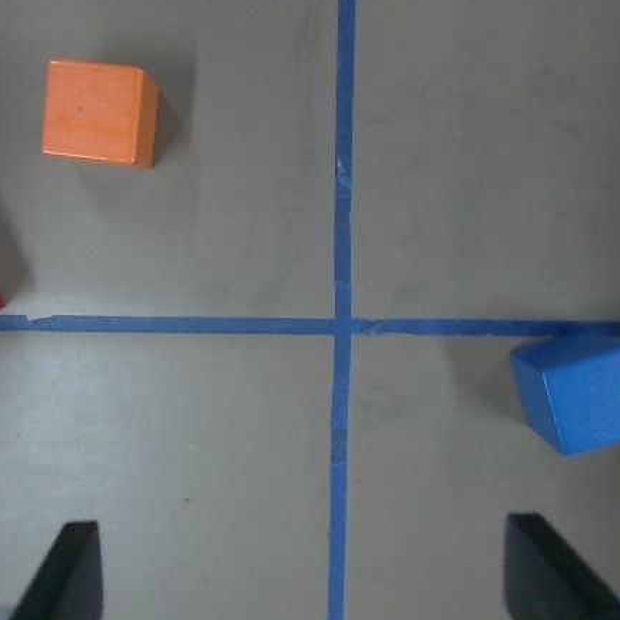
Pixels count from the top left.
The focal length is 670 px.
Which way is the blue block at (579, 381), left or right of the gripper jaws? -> right
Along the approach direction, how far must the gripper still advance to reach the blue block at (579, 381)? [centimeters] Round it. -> roughly 18 centimeters
